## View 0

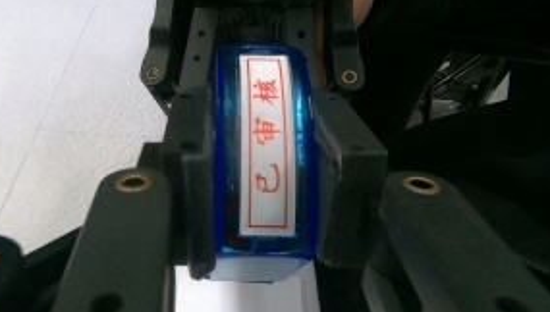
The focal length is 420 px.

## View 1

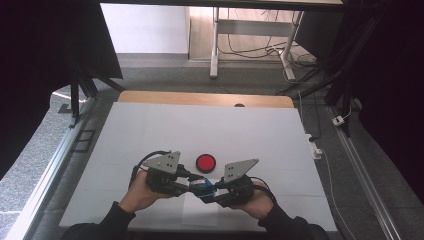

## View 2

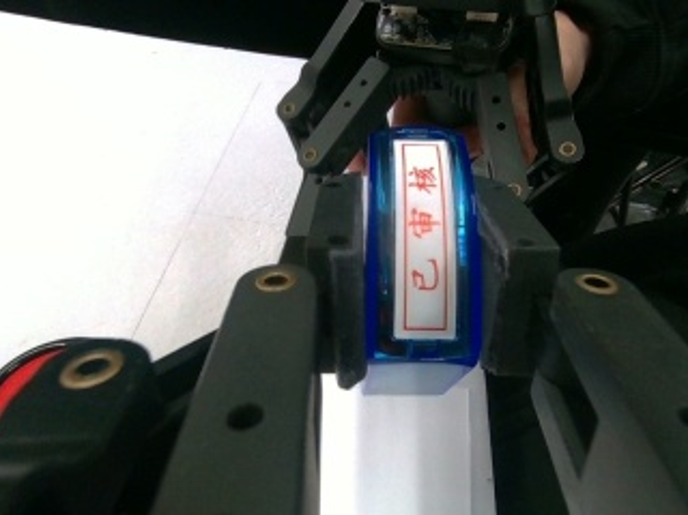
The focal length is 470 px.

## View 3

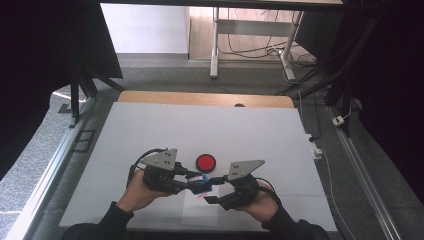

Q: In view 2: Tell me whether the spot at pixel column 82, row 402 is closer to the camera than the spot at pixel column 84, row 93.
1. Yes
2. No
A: 1
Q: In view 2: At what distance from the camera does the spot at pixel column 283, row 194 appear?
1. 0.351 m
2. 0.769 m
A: 1
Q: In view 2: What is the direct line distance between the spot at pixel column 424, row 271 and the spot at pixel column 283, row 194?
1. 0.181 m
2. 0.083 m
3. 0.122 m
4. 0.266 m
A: 4
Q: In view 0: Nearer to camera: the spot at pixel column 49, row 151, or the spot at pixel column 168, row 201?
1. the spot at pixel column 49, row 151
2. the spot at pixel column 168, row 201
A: 2
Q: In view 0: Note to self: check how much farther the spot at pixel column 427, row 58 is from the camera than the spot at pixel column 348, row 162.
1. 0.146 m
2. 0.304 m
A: 2
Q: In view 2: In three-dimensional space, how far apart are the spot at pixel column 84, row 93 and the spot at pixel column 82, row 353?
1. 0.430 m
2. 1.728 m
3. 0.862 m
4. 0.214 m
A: 1
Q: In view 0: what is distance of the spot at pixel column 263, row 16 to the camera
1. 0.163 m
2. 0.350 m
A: 1
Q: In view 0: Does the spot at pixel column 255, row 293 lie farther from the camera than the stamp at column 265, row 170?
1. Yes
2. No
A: 1
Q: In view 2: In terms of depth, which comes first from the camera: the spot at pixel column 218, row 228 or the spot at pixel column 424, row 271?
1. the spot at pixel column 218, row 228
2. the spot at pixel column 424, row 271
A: 2
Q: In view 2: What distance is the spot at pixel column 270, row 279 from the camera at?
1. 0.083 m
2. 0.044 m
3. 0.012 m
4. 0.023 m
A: 1
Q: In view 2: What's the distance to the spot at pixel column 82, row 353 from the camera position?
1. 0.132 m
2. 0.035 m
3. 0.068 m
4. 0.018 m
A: 3
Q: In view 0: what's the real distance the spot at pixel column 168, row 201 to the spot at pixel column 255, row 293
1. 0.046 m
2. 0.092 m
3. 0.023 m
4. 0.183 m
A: 4
